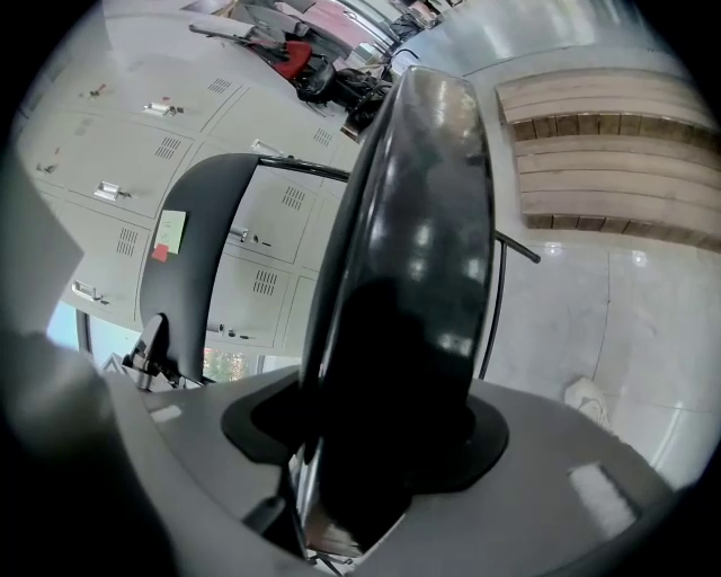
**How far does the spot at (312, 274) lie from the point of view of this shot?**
~57.5 cm

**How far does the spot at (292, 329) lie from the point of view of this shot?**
~54.5 cm

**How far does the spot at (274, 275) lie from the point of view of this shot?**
~49.4 cm

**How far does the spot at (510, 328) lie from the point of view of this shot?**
~45.6 cm

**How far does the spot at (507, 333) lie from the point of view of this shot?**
~46.1 cm

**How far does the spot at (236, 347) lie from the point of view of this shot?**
~42.9 cm

